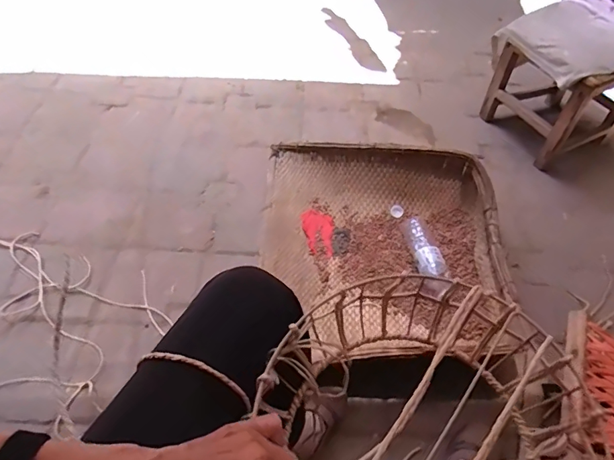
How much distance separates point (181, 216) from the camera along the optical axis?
119.9 centimetres

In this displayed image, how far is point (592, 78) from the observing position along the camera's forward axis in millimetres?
1172

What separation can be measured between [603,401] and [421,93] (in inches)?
46.79

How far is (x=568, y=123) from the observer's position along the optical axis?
4.139 ft

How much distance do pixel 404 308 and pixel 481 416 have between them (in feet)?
0.861

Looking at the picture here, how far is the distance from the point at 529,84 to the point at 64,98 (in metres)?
1.593

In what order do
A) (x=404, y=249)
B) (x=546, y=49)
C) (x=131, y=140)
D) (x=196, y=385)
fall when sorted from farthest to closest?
1. (x=131, y=140)
2. (x=546, y=49)
3. (x=404, y=249)
4. (x=196, y=385)

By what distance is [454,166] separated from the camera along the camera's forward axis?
3.917 feet

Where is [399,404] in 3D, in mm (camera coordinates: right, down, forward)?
(181, 340, 896)

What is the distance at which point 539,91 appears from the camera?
63.88 inches

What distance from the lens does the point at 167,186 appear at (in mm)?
1280

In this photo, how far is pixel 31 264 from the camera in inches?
43.01

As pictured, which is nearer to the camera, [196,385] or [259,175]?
[196,385]

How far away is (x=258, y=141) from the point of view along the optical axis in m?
1.410

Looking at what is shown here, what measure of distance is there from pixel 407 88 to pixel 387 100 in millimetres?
116

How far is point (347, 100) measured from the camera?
160.6cm

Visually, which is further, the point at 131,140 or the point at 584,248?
the point at 131,140

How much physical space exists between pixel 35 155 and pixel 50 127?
0.461 feet

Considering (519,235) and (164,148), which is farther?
(164,148)

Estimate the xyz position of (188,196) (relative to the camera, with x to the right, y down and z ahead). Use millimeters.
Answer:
(-317, -89, 1254)

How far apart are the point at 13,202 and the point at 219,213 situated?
1.753 feet

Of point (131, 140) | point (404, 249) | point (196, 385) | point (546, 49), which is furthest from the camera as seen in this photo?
point (131, 140)

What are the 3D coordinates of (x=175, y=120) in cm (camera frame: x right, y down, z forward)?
(-41.8, -34.9, 148.5)
